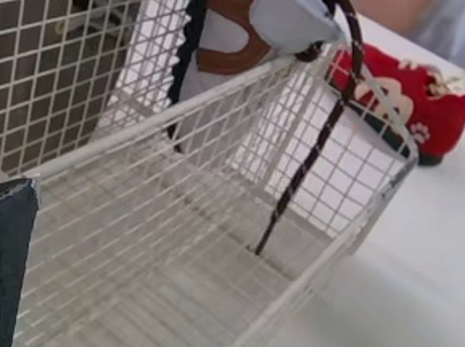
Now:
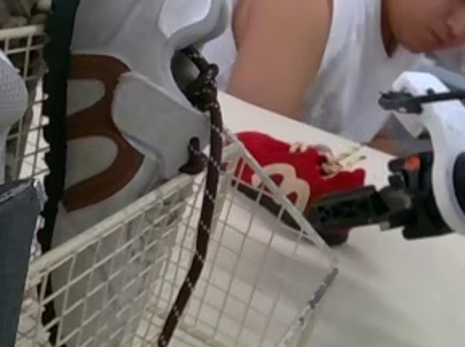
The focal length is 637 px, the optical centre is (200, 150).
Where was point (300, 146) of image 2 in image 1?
[409, 64]
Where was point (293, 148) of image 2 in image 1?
[402, 65]
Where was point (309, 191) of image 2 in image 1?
[412, 109]
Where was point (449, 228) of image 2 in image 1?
out of view
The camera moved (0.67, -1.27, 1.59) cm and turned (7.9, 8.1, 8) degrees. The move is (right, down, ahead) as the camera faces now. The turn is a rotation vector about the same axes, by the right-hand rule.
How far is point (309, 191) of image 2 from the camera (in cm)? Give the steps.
In image 1: (412, 109)
Lens distortion: small
Without the rotation = (412, 109) rotated by (-7.9, -8.1, -8) degrees = (314, 175)
Disparity in y = 175 − 191 = -16 px
Pixels from centre = 175 − 150 = 25 px
Depth = (focal length × move down − pixels from centre × move ahead) / disparity = (637 × (-1.27) − 25 × 1.59) / (-16) = (-808.99 − 39.75) / (-16) = -848.74 / (-16) = 53.0 cm
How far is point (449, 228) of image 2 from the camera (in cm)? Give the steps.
In image 1: out of view, so can't triangulate
Estimated depth ≈ 44.1 cm
